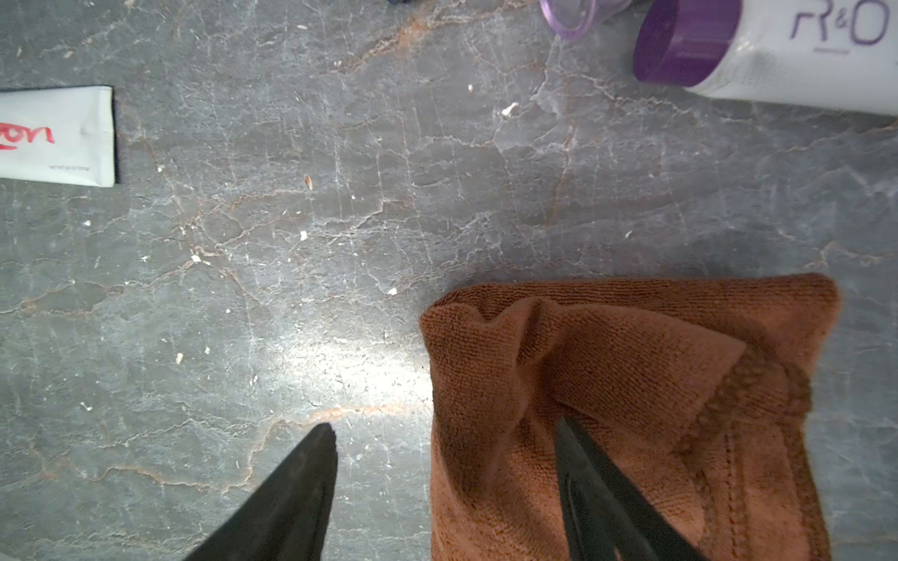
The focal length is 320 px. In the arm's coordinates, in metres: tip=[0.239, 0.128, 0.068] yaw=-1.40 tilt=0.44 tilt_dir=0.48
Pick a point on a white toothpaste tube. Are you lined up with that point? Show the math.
White toothpaste tube: pixel (73, 148)
Where the gripper would land: (452, 420)
Gap right in the image ≈ -0.209 m
Gap up in the image ≈ 0.109 m
Image right, in the arm's axes = (cos(yaw), sin(yaw)) = (cos(-1.40), sin(-1.40)) = (0.170, -0.985)
Image up, in the arm's axes = (-sin(yaw), cos(yaw)) = (0.985, 0.170)
Move = gap right · image right + gap up · image up = -0.209 · (0.170, -0.985) + 0.109 · (0.985, 0.170) = (0.072, 0.224) m
Target = tip + move = (0.239, 0.128) + (0.072, 0.224) = (0.311, 0.352) m
Distance to move = √(0.072² + 0.224²) = 0.235 m
Lined up (within 0.02 m)? 0.235 ≥ 0.02, so no
